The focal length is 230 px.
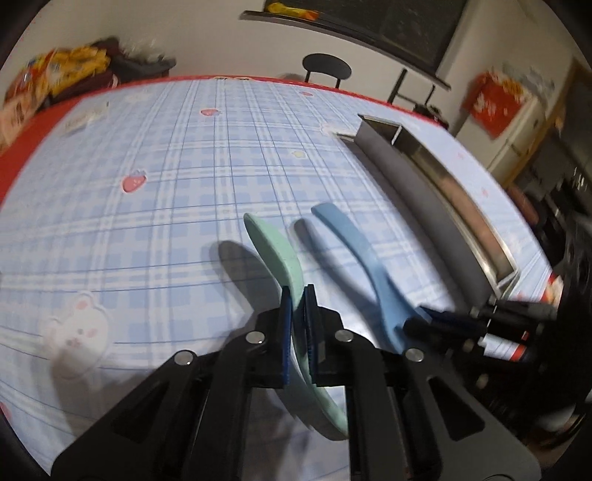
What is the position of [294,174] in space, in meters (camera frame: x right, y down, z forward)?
(-0.001, -0.061, 0.214)

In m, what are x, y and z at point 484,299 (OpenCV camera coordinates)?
(0.169, 0.056, 0.146)

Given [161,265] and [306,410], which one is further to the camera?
[161,265]

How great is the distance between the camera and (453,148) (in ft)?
1.592

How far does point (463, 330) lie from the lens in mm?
105

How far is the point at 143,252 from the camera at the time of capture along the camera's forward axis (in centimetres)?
12.9

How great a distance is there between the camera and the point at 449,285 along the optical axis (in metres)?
0.179

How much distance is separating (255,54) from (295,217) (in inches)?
45.58

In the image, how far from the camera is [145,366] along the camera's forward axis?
0.294 feet

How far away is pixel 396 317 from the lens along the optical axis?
13.7 cm

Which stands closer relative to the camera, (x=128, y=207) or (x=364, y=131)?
(x=128, y=207)

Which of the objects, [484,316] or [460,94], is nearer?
[484,316]

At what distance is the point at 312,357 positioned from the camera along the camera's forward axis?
0.071 meters

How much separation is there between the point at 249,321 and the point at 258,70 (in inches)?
49.21

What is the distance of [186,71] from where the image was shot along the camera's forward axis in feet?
2.673

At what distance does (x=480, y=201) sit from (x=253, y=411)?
0.471 meters

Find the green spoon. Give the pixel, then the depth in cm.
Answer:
(276, 252), 12.0 cm

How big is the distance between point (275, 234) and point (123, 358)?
0.386 feet
